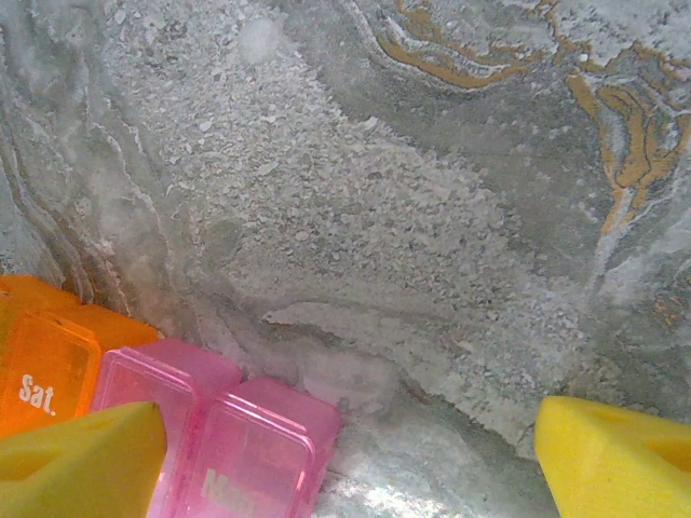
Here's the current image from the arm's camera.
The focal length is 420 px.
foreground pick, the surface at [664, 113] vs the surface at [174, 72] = surface at [664, 113]
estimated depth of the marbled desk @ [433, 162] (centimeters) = 10.0
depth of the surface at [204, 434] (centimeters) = 9.5
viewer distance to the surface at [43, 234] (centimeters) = 13.4
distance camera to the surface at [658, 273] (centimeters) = 8.7
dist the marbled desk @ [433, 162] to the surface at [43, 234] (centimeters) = 12.4
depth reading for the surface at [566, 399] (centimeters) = 8.6
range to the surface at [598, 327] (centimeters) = 9.0
